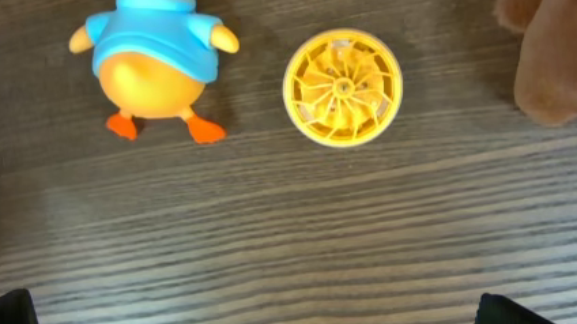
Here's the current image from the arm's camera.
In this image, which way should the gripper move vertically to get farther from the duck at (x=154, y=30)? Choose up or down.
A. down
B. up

A

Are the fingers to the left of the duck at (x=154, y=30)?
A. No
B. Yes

A

